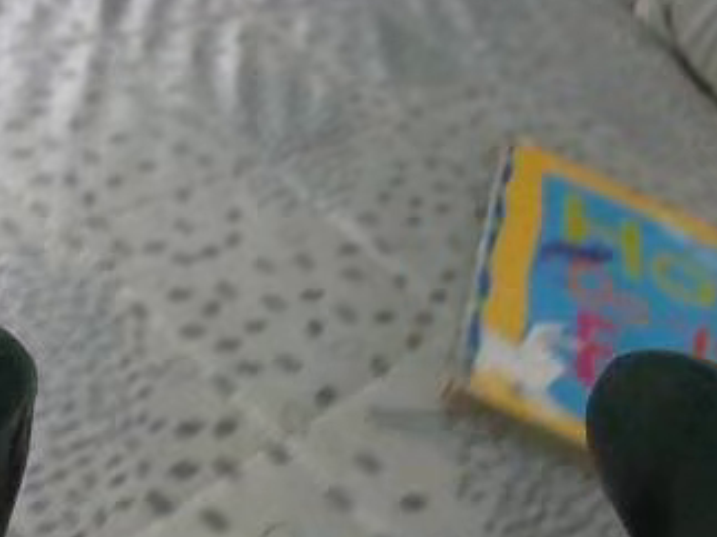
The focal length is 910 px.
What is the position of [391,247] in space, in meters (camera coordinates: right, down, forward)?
(0.013, -0.008, 0.368)

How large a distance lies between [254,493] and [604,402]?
0.166 m

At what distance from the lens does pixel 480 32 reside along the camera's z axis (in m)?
0.582

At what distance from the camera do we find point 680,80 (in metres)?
0.655

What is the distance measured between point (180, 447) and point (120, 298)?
0.200 ft

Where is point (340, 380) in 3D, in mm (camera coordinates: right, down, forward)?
(-6, 37, 299)

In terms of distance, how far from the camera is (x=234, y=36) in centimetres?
46.0

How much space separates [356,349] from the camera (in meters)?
0.313

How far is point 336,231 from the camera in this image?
14.24 inches

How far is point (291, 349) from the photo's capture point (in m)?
0.301

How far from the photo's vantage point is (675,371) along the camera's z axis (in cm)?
9.5

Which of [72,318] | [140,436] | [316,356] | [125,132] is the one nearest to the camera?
[140,436]

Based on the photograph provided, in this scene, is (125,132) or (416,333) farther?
(125,132)

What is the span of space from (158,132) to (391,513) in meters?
0.191

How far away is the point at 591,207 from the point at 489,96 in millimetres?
105

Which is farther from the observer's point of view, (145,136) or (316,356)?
(145,136)

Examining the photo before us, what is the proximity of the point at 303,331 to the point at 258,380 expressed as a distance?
0.102 feet

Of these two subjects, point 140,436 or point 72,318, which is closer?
point 140,436

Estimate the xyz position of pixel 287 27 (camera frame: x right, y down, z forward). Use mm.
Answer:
(-38, -128, 488)

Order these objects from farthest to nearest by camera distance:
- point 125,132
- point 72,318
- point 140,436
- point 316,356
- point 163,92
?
1. point 163,92
2. point 125,132
3. point 316,356
4. point 72,318
5. point 140,436

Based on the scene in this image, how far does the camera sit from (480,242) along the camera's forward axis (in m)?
0.394

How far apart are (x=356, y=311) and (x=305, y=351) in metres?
0.033

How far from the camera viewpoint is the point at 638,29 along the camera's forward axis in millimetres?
703
